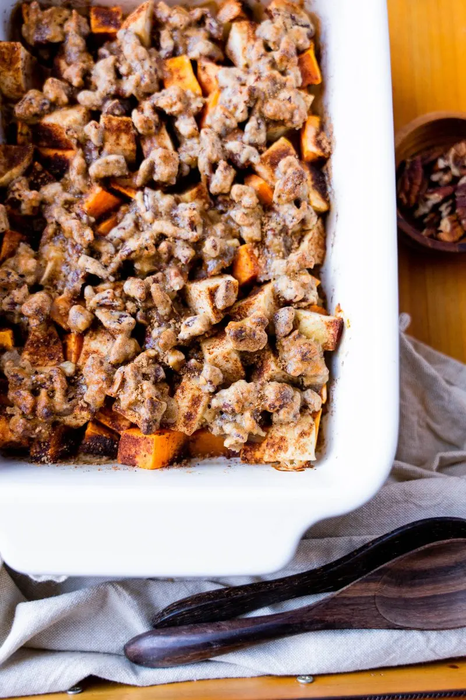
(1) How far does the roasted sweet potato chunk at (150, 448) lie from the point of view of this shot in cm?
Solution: Approx. 30.8 cm.
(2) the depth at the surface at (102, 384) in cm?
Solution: Approx. 30.9 cm.
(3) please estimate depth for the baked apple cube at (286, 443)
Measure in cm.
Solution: Approx. 31.4 cm.
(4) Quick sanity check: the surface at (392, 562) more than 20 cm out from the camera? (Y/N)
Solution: Y.
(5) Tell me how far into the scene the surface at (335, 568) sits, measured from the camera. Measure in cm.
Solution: Approx. 33.6 cm.
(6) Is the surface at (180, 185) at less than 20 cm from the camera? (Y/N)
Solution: N.
